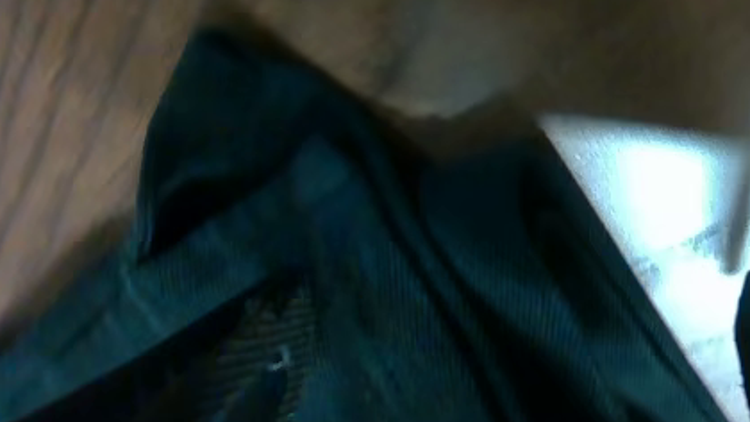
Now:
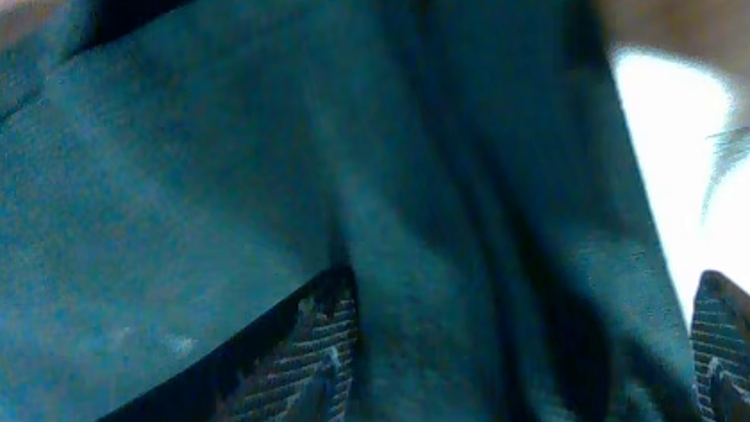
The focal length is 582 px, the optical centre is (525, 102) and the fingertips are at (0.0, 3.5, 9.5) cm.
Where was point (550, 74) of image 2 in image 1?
[516, 223]
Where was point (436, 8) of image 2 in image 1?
[421, 185]
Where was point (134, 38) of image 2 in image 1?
[185, 244]
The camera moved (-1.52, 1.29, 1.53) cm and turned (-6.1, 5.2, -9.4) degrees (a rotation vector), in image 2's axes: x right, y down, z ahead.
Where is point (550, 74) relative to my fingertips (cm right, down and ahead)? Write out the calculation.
In image 1: (516, 223)
Lens distortion: small
Corrected for the turn = (516, 223) rotated by (6.1, -5.2, 9.4) degrees = (449, 153)
Parallax in x = 449 - 550 = -101 px
Pixels from centre = 449 - 525 = -76 px
Depth = (focal length * move right - pixels from centre * move ahead) / parallax = (582 * (-1.52) - (-76) * 1.53) / (-101) = (-884.64 - (-116.28)) / (-101) = -768.36 / (-101) = 7.6 cm
Right of the camera = (x - centre x) * depth / focal length = (550 - 525) * 7.6 / 582 = 0.3 cm
Down from the camera = (y - centre y) * depth / focal length = (74 - 102) * 7.6 / 582 = -0.4 cm
From the fingertips = (right, down, depth) - fingertips = (0.3, -0.4, 7.6) - (0.0, 3.5, 9.5) = (0.3, -3.9, -1.9) cm
Between the fingers? no
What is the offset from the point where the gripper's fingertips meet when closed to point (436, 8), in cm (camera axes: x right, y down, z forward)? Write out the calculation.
In image 1: (421, 185)
Lens distortion: small
Corrected for the turn = (421, 185) rotated by (6.1, -5.2, 9.4) degrees = (359, 101)
Parallax in y = 101 - 8 = 93 px
Pixels from centre = 101 - 102 = -1 px
Depth = (focal length * move down - pixels from centre * move ahead) / parallax = (582 * 1.29 - (-1) * 1.53) / 93 = (750.78 - (-1.53)) / 93 = 752.31 / 93 = 8.1 cm
Right of the camera = (x - centre x) * depth / focal length = (436 - 525) * 8.1 / 582 = -1.2 cm
Down from the camera = (y - centre y) * depth / focal length = (8 - 102) * 8.1 / 582 = -1.3 cm
From the fingertips = (right, down, depth) - fingertips = (-1.2, -1.3, 8.1) - (0.0, 3.5, 9.5) = (-1.2, -4.8, -1.4) cm
Between the fingers? no
